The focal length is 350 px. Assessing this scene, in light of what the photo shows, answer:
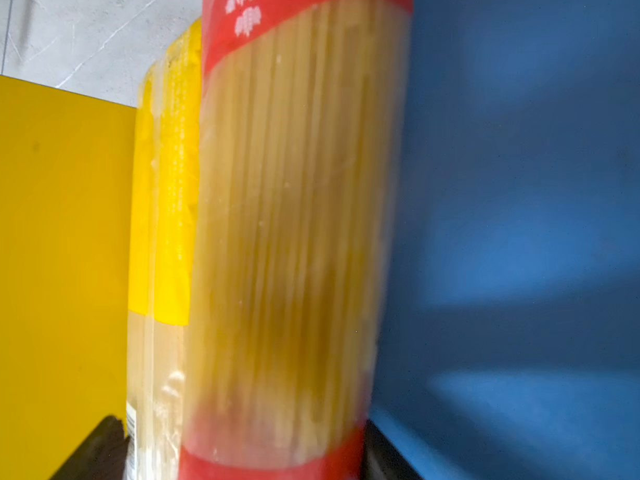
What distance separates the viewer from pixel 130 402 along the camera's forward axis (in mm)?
166

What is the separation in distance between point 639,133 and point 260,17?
76 millimetres

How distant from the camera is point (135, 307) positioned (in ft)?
0.56

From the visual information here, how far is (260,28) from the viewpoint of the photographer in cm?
8.0

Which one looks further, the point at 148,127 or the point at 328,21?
the point at 148,127

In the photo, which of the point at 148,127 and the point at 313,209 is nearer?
the point at 313,209

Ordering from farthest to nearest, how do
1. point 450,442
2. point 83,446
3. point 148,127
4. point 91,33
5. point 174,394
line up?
point 91,33 > point 148,127 > point 174,394 > point 450,442 > point 83,446

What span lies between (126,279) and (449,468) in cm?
16.9

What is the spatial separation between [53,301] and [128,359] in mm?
48

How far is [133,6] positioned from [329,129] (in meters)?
0.33

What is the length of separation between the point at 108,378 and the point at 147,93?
0.15 m

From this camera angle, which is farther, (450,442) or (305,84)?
(450,442)

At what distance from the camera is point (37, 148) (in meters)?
0.15

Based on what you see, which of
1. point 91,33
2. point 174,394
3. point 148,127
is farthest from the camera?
point 91,33

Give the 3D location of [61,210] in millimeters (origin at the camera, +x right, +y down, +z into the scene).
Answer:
(-137, -14, 160)

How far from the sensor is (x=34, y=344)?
14.8cm

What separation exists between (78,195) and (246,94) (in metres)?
0.14

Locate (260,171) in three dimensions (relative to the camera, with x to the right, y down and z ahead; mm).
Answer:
(-14, -15, 80)

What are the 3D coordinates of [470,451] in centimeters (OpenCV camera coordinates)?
(3.4, 4.8, 9.6)

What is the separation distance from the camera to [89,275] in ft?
0.55

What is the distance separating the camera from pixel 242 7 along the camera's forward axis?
82mm

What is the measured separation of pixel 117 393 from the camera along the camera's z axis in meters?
0.18

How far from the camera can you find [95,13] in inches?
11.34
